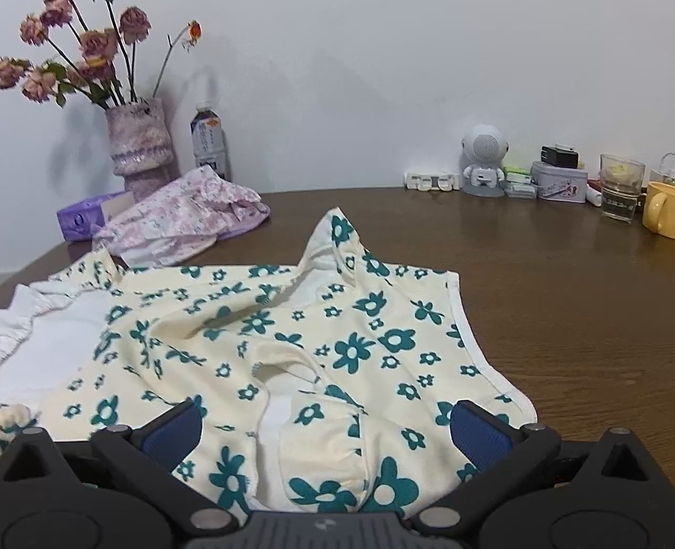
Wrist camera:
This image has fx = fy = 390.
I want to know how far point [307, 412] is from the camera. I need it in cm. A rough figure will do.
18 centimetres
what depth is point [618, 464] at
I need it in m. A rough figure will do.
0.07 metres
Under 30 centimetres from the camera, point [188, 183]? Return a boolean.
false
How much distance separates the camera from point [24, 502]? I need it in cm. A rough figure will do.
4 centimetres
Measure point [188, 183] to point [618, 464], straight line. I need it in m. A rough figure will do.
0.70 metres
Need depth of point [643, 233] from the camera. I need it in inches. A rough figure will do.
20 inches
